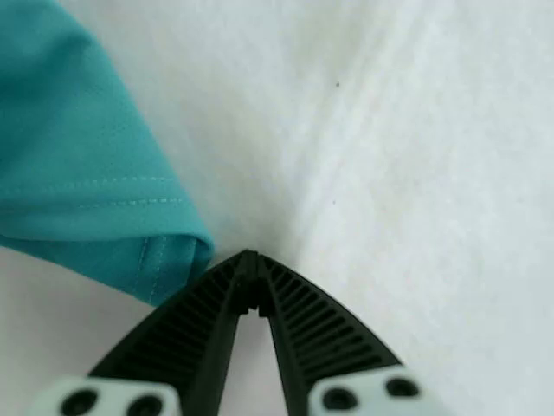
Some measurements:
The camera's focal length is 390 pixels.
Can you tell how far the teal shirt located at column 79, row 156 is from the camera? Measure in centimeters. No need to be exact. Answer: 11cm
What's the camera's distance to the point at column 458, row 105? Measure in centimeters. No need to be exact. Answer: 12cm
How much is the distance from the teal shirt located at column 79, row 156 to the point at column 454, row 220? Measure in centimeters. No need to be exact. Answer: 11cm
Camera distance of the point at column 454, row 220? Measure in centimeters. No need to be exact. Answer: 12cm
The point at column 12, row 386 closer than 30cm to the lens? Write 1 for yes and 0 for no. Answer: 1
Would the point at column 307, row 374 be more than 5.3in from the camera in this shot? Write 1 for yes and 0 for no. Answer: 0
